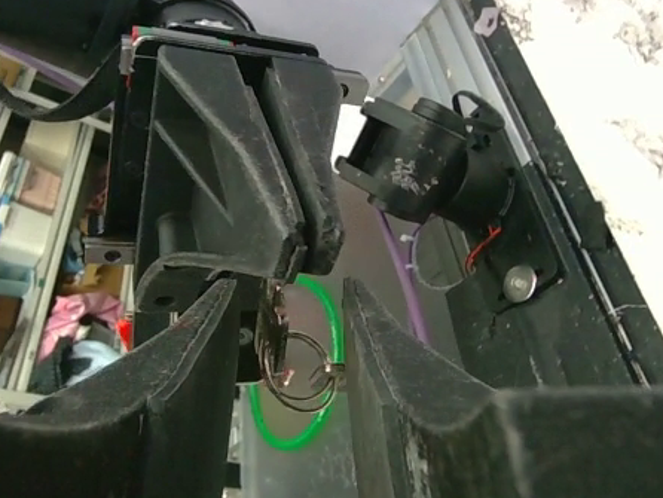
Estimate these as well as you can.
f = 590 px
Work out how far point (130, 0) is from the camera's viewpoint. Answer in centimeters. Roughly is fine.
About 23 cm.

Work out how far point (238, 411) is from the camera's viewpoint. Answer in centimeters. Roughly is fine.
About 79 cm.

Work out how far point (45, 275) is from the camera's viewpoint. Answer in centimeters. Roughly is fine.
About 206 cm.

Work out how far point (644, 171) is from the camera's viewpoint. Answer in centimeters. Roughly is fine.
About 41 cm.

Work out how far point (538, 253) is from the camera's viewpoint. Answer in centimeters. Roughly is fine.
About 46 cm.

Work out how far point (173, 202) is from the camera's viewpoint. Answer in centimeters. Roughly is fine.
About 19 cm.

